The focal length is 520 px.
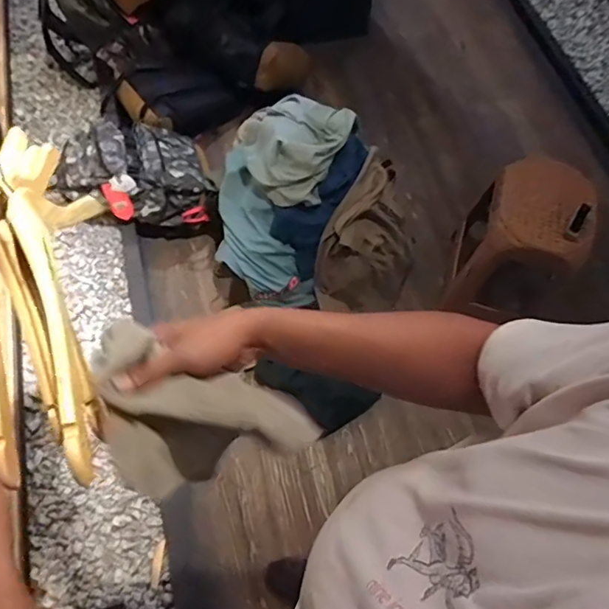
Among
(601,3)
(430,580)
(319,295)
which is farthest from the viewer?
(601,3)

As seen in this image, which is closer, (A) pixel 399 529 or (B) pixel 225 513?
(A) pixel 399 529

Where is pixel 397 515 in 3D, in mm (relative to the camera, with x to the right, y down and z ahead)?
(78, 178, 436)

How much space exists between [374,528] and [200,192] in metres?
1.376

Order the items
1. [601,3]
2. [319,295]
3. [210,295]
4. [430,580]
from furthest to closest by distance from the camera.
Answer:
[601,3], [210,295], [319,295], [430,580]

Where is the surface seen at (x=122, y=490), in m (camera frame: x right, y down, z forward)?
(-0.475, 0.486, 1.354)

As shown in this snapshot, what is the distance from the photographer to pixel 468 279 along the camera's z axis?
151.1cm

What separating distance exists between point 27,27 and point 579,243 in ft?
6.993

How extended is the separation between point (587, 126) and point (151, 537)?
2.063 m

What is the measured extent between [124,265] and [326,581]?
1.392 meters

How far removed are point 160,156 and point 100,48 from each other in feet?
1.883

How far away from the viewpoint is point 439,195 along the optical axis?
1832mm

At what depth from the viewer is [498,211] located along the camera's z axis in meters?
1.351

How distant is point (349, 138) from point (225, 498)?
40.97 inches

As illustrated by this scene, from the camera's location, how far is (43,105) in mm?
1861

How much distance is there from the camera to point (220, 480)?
4.730 feet

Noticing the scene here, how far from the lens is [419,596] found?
34.0 centimetres

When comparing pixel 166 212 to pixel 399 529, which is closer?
pixel 399 529

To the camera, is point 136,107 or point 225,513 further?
point 136,107

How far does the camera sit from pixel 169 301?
1.671m

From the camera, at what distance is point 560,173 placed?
139.2 cm

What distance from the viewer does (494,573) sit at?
11.72 inches

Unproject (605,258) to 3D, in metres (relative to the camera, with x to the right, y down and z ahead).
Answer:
(0.990, -0.152, 1.701)
